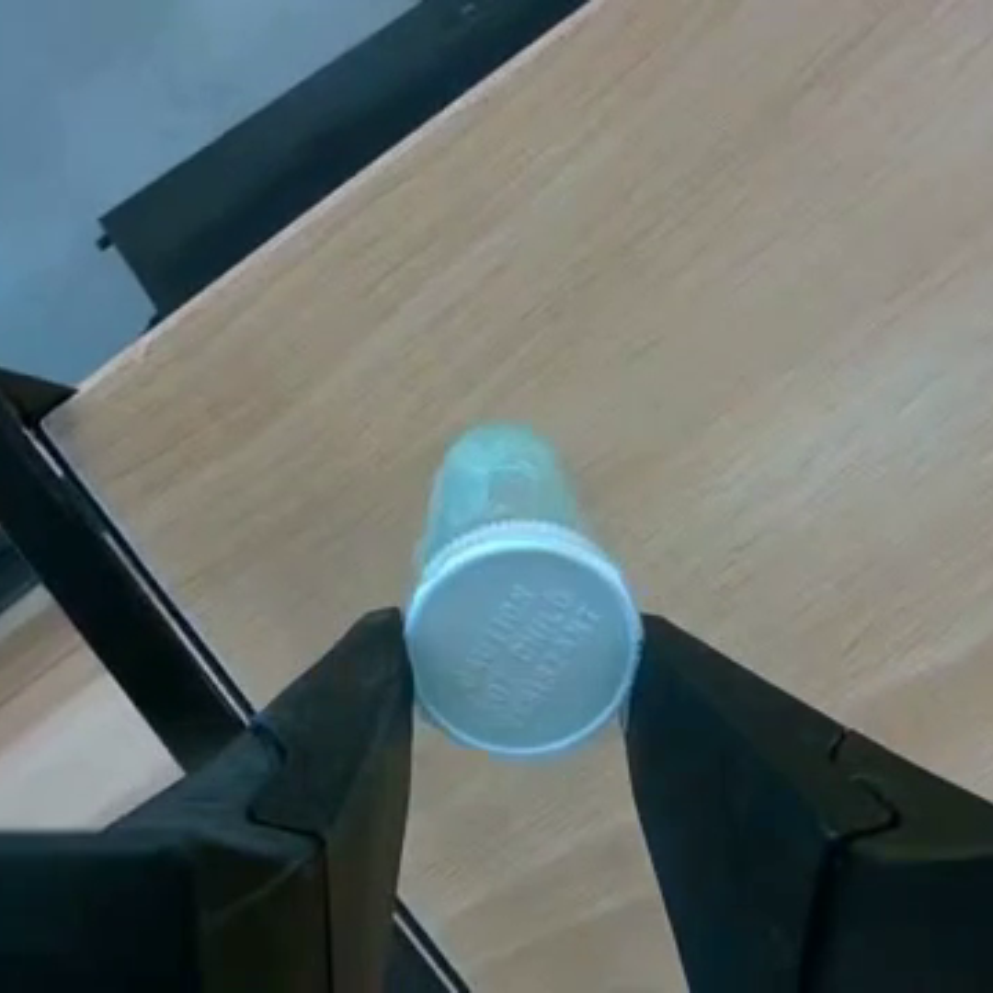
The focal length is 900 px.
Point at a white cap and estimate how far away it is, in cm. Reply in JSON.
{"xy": [519, 610], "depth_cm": 9.6}
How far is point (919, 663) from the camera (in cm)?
16.0
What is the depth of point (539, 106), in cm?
15.9
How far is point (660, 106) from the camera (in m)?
0.16
